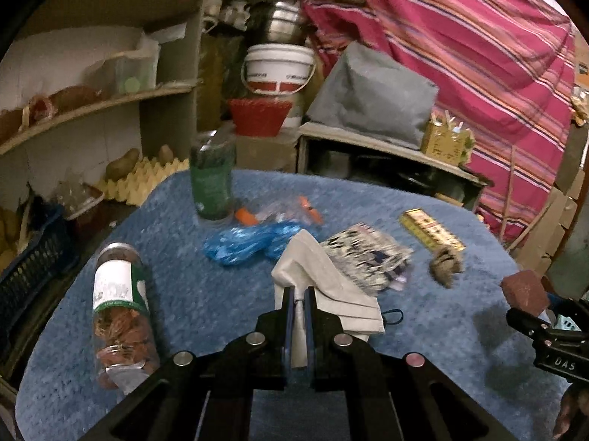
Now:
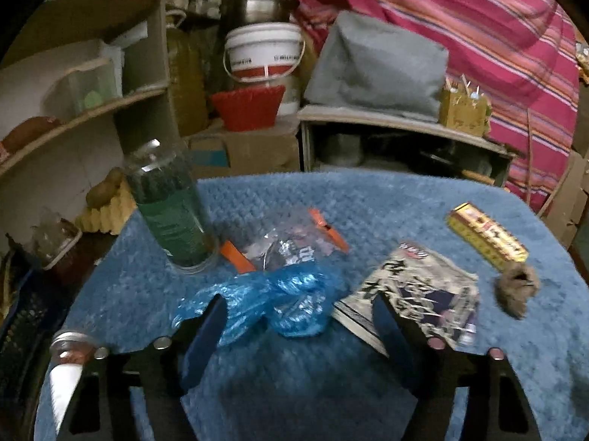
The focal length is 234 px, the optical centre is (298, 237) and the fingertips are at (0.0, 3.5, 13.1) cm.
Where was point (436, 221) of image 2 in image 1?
[391, 218]
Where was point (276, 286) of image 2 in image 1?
[274, 230]
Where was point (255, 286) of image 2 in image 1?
[261, 229]
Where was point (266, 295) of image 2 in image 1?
[267, 233]
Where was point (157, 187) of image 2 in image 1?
[212, 159]
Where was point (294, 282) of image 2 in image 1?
[285, 230]
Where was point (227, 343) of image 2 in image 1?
[239, 261]
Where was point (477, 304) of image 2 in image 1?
[408, 266]
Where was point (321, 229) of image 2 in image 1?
[305, 210]
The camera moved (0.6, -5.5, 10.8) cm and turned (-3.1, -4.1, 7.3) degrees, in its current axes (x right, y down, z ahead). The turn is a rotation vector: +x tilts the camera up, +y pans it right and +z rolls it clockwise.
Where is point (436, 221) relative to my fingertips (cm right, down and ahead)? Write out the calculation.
Match in image 1: (391, 218)
Lens distortion: noticeable, but triangulation still works here
Without the rotation = (391, 218) rotated by (3.1, 4.1, -7.3) degrees = (408, 191)
Parallax in y = 191 - 221 = -30 px
Pixels from centre = 191 - 237 = -46 px
Depth = (focal length * move down - pixels from centre * move ahead) / parallax = (234 * (-5.5) - (-46) * 10.8) / (-30) = (-1287 - (-496.8)) / (-30) = -790.2 / (-30) = 26.3 cm
Right of the camera ~ 17.7 cm
Down from the camera ~ -2.1 cm
From the fingertips = (right, down, depth) - fingertips = (17.7, -2.1, 26.3) - (0.0, 3.5, 13.1) = (17.7, -5.6, 13.2) cm
Between the fingers? no
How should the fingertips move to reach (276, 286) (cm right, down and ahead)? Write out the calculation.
Match in image 1: (274, 230)
Lens distortion: small
Without the rotation = (274, 230) rotated by (3.1, 4.1, -7.3) degrees = (289, 219)
Parallax in y = 219 - 286 = -67 px
Pixels from centre = 219 - 237 = -18 px
Depth = (focal length * move down - pixels from centre * move ahead) / parallax = (234 * (-5.5) - (-18) * 10.8) / (-67) = (-1287 - (-194.4)) / (-67) = -1092.6 / (-67) = 16.3 cm
Right of the camera = (x - centre x) * depth / focal length = (276 - 298) * 16.3 / 234 = -1.5 cm
Down from the camera = (y - centre y) * depth / focal length = (286 - 237) * 16.3 / 234 = 3.4 cm
From the fingertips = (right, down, depth) - fingertips = (-1.5, 3.4, 16.3) - (0.0, 3.5, 13.1) = (-1.5, -0.1, 3.2) cm
Between the fingers? no
